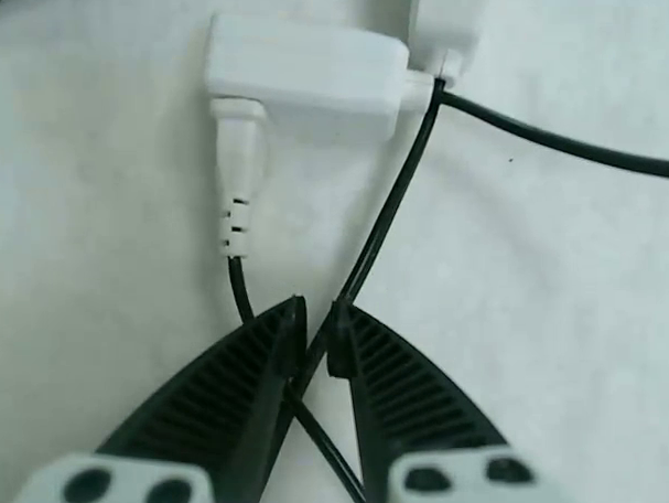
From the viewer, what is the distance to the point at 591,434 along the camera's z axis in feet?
0.458

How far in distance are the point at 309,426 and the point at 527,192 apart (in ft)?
0.302

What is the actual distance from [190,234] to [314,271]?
39 mm

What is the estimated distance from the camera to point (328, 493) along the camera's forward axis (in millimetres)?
142

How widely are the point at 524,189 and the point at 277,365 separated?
0.296 ft

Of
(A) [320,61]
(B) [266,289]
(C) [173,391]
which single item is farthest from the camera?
(B) [266,289]

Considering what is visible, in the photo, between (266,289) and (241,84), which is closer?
(241,84)

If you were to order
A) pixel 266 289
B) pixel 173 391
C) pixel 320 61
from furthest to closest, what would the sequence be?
1. pixel 266 289
2. pixel 320 61
3. pixel 173 391

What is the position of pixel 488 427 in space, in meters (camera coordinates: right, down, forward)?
(0.027, 0.031, 0.090)

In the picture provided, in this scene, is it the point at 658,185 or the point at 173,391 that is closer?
the point at 173,391

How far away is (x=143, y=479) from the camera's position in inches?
2.91

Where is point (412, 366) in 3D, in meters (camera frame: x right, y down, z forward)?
(0.016, 0.024, 0.106)

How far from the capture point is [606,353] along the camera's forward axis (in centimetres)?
14.2

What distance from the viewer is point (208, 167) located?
0.499 feet

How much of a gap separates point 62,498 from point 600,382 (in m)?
0.133

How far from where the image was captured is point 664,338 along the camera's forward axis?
14.3 centimetres

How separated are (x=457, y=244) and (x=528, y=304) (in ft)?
0.086

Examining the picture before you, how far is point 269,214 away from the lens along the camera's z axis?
150 mm

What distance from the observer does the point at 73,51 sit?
158 millimetres

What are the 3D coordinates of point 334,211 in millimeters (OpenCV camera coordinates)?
(0, -12, 150)

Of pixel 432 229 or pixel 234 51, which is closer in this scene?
pixel 234 51

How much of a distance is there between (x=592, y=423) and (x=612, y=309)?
0.032 m

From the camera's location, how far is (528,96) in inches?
6.02
